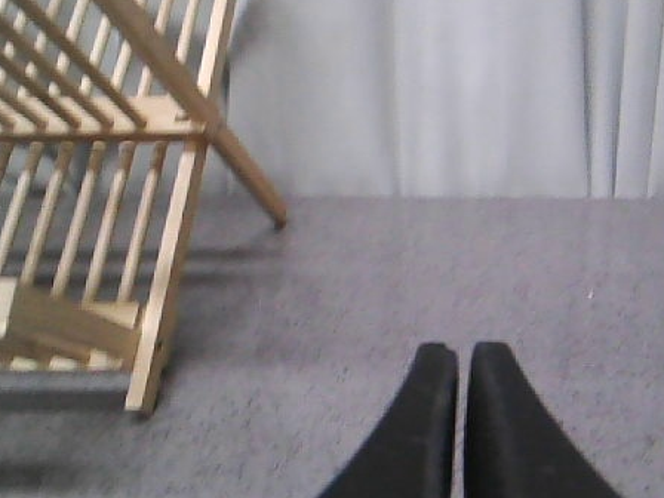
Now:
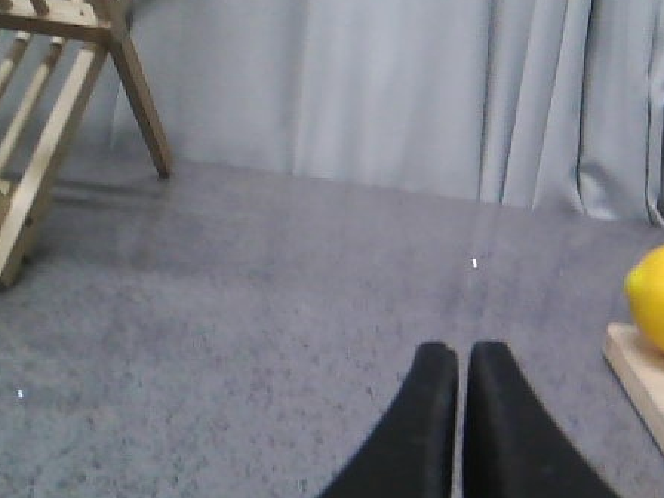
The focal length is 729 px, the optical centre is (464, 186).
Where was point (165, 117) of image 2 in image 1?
[273, 159]
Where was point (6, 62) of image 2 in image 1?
[118, 173]
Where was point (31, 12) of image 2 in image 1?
[131, 126]
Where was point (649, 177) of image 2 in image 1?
out of view
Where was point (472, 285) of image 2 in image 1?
[590, 329]
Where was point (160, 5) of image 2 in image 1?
[249, 55]
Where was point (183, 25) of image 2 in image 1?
[273, 71]
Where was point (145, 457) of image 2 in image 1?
out of view
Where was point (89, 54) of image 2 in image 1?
[191, 155]
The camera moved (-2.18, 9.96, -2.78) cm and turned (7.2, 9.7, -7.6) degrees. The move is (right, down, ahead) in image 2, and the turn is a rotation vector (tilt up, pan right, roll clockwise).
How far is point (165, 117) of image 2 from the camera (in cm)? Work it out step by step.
Match in image 1: (273, 159)
Lens distortion: small
With the camera's turn undone = (273, 159) rotated by (-7.2, -9.7, 7.6) degrees = (133, 217)
Shift in y = 217 - 117 = 100 px
Pixels from centre = 217 - 186 = 31 px
Depth = (focal length · move down - pixels from centre · move ahead) / shift = (729 · 9.96 - 31 · (-2.78)) / 100 = (7260.84 - (-86.18)) / 100 = 7347.02 / 100 = 73.5 cm
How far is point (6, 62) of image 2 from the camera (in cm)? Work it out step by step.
Match in image 1: (118, 173)
Lens distortion: small
With the camera's turn undone = (118, 173) rotated by (-7.2, -9.7, 7.6) degrees = (-50, 209)
Shift in y = 209 - 62 = 147 px
Pixels from centre = 209 - 186 = 23 px
Depth = (focal length · move down - pixels from centre · move ahead) / shift = (729 · 9.96 - 23 · (-2.78)) / 147 = (7260.84 - (-63.94)) / 147 = 7324.78 / 147 = 49.8 cm
